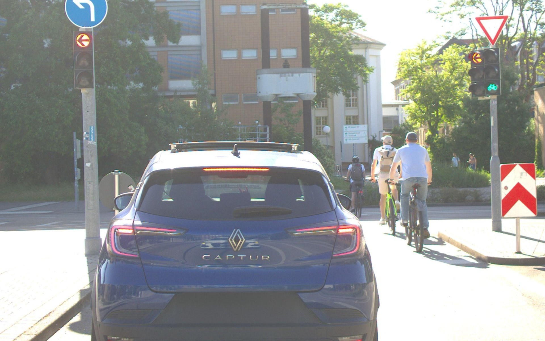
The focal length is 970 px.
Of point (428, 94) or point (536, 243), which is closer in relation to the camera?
point (536, 243)

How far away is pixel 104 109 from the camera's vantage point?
5251cm

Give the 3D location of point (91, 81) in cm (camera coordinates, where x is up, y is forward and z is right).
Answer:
(470, 5396, -993)

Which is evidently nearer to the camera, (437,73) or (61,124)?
(61,124)

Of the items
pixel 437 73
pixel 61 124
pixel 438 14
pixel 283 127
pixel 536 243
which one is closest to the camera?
pixel 536 243

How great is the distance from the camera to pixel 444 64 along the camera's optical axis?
78490 mm

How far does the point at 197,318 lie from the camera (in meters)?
5.53

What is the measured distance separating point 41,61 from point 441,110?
36.0m

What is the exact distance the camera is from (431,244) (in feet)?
48.2

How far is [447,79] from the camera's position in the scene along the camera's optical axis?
7574 cm

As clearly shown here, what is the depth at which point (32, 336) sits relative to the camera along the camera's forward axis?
7.66 meters

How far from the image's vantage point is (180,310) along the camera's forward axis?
5569 mm

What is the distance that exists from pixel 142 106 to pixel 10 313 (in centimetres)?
5492

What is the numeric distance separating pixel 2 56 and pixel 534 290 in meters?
44.5

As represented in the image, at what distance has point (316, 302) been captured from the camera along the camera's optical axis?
5.62 metres

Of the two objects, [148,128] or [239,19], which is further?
[239,19]

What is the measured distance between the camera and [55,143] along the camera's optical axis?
5138 cm

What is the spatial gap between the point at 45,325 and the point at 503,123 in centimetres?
3249

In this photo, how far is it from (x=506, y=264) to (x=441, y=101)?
211 feet

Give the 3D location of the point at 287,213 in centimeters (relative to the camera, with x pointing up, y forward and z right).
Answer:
(-27, 568, 10)

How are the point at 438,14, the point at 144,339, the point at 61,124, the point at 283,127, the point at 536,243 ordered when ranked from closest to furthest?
the point at 144,339 < the point at 536,243 < the point at 61,124 < the point at 283,127 < the point at 438,14

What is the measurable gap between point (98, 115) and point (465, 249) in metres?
39.3

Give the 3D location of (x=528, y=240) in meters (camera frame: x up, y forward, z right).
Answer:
(-1.17, 15.65, 4.15)
